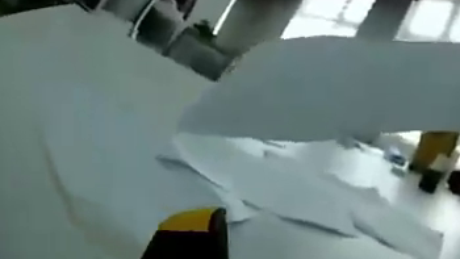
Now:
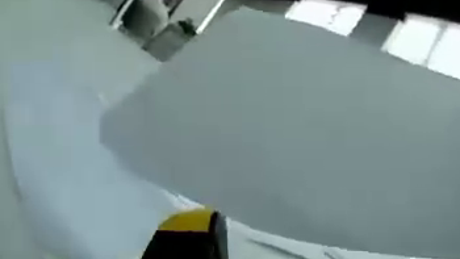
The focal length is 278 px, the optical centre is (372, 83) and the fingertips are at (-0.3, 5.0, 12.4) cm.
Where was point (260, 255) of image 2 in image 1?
[293, 233]
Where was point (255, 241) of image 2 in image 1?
[290, 218]
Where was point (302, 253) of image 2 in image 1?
[334, 226]
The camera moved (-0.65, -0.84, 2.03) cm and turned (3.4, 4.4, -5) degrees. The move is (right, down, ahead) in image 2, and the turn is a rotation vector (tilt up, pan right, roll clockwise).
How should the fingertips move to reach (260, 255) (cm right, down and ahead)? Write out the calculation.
Match in image 1: (293, 233)
Lens distortion: too large to triangulate
Depth: about 24.1 cm
Right of the camera: about -12.1 cm
Down from the camera: about 18.8 cm
From the fingertips = (right, down, depth) - fingertips = (-12.1, 18.8, 24.1) - (-0.3, 5.0, 12.4) = (-11.8, 13.8, 11.7) cm
Between the fingers? no
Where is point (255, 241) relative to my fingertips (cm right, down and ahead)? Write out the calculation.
Match in image 1: (290, 218)
Lens distortion: too large to triangulate
Depth: about 26.4 cm
Right of the camera: about -13.6 cm
Down from the camera: about 18.4 cm
From the fingertips = (right, down, depth) - fingertips = (-13.6, 18.4, 26.4) - (-0.3, 5.0, 12.4) = (-13.3, 13.4, 14.0) cm
Between the fingers? no
